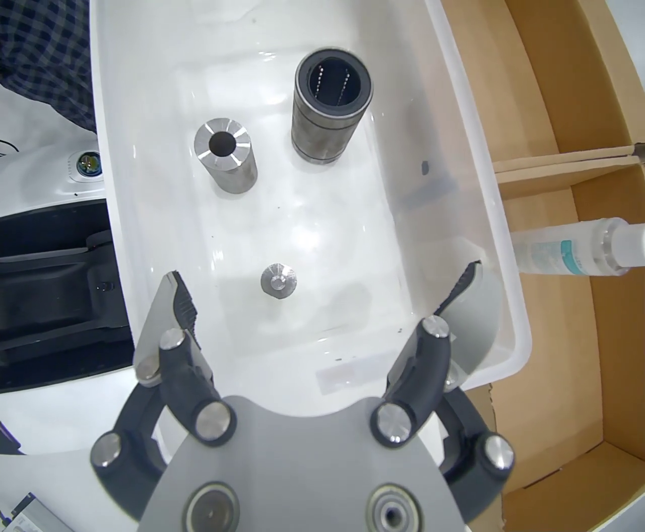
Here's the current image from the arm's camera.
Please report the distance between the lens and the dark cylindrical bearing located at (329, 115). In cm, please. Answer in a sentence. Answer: The distance between the lens and the dark cylindrical bearing located at (329, 115) is 15 centimetres.
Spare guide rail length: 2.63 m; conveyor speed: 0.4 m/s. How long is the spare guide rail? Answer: 2.63 m
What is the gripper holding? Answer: Nothing
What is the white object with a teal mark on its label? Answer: It is a plastic bottle with a white cap.
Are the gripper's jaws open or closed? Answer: Open
